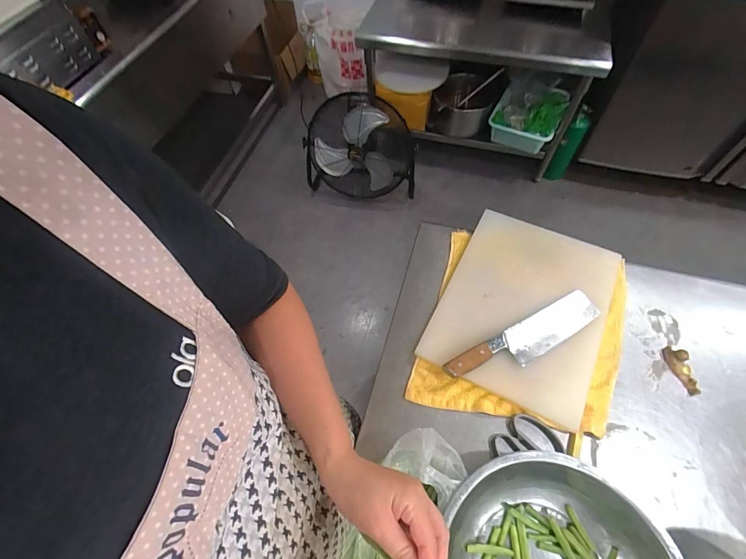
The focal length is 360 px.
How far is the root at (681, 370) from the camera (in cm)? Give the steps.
Opposite edges: (668, 345), (699, 394)
Real size ≈ 9.5 cm
Size in the image = sqrt((699 - 668)^2 + (394 - 345)^2) = 58 px
Distance = focal length * real size / size in the image = 360 * 9.5 / 58 = 59.0 cm
